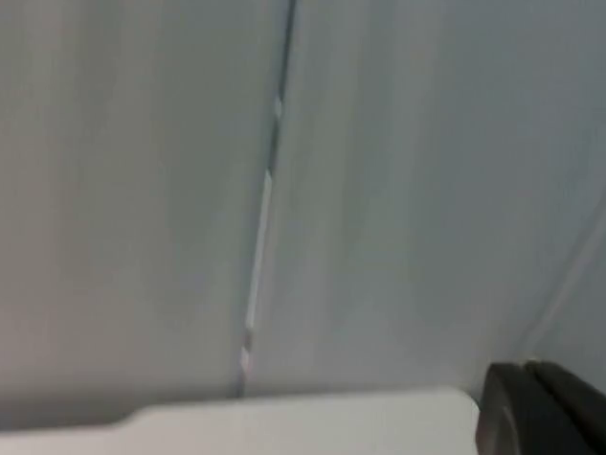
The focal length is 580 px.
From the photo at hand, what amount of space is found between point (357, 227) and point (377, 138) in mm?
97

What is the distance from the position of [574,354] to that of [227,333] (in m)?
0.47

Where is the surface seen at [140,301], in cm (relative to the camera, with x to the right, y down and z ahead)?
(-16.2, 7.4, 58.1)

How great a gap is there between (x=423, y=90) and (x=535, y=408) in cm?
46.4

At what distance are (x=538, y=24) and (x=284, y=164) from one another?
25.3cm

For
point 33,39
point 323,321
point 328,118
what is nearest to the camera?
point 33,39

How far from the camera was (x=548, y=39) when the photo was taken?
1.736 feet

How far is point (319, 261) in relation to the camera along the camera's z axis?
23.87 inches

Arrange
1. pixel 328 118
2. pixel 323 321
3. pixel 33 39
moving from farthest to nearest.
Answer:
pixel 323 321, pixel 328 118, pixel 33 39

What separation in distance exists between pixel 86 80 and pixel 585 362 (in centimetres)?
71.2

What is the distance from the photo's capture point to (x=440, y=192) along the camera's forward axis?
1.941 feet

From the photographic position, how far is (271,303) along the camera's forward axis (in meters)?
0.62

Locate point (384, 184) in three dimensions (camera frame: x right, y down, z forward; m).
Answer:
(0.080, -0.042, 0.573)

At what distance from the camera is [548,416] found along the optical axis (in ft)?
0.31

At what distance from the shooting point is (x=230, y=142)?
0.51 m

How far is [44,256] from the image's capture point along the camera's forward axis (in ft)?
1.74

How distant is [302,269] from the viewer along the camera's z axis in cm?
60.8

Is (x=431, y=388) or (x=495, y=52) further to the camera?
(x=431, y=388)

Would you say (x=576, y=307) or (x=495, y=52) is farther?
(x=576, y=307)

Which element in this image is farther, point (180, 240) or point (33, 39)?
point (180, 240)

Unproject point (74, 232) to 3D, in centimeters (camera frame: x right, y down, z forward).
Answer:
(-20.4, 0.4, 52.4)

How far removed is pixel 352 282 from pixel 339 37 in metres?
0.26

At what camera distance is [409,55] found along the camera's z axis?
509mm
